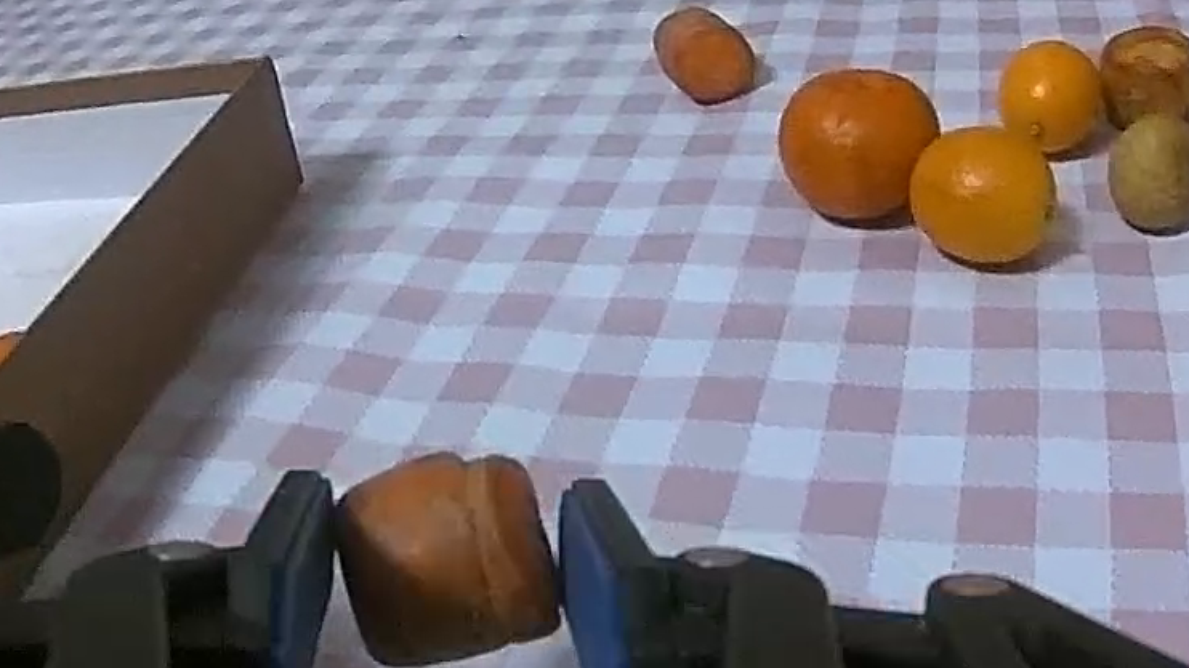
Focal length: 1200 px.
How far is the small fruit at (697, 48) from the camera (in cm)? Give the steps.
Actual span ≈ 3.5 cm
Edges: (665, 16), (742, 93)
Span in pixels = sqrt((742 - 665)^2 + (93 - 16)^2) = 109 px
Distance from the camera = focal length * actual span / span in pixels = 1200 * 3.5 / 109 = 38.5 cm
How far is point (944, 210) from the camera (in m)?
0.261
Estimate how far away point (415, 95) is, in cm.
43.6
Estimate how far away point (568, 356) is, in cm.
27.5
